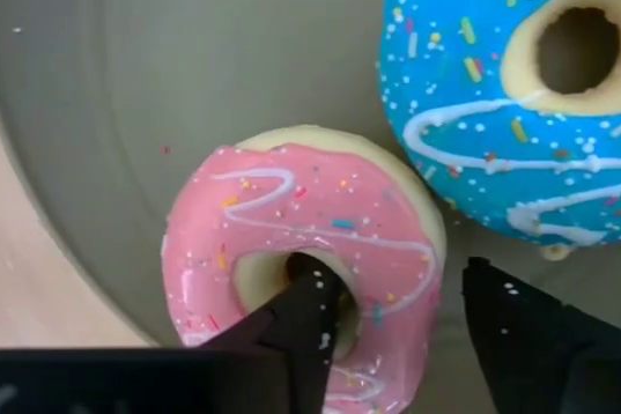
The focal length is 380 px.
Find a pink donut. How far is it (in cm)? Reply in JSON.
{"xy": [318, 196], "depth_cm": 8.1}
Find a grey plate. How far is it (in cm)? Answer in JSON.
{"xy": [133, 76], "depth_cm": 11.5}
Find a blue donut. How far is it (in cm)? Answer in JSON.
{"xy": [585, 172], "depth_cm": 7.3}
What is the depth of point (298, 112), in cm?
11.3
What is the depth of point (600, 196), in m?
0.074
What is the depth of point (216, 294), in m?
0.091
